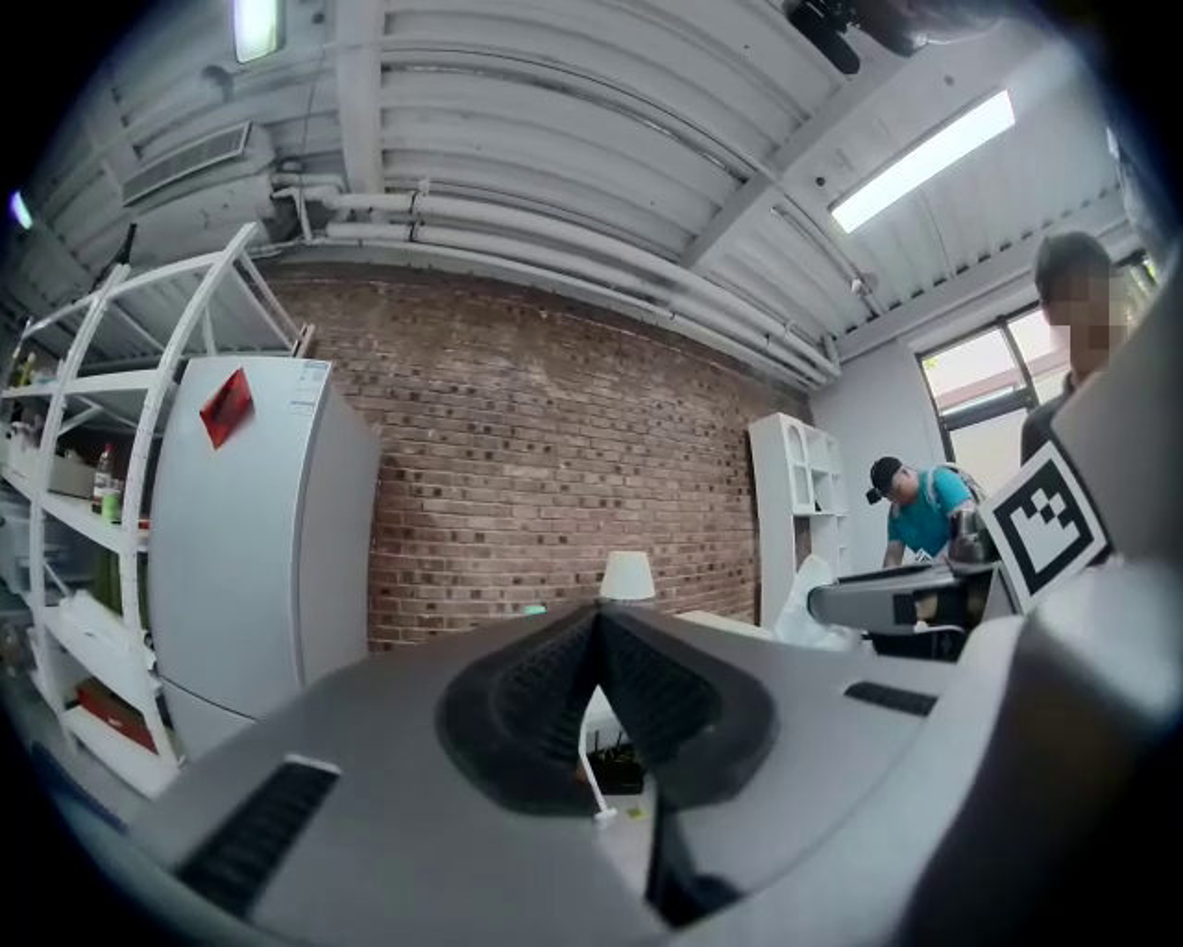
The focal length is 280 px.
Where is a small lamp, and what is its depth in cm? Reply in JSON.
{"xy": [625, 574], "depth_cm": 96.5}
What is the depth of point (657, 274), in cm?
128.5
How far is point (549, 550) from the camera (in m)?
1.165
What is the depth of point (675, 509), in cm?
147.8
